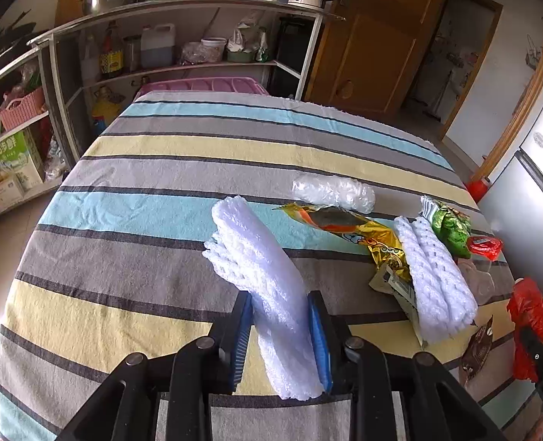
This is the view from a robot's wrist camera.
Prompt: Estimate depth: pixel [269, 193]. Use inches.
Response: 8.4in

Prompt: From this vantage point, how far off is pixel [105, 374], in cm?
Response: 9.4cm

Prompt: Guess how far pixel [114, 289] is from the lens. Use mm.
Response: 131mm

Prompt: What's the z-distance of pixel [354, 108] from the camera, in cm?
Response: 127.9cm

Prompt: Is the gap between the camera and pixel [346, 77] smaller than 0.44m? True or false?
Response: false

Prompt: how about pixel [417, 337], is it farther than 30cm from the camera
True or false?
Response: false

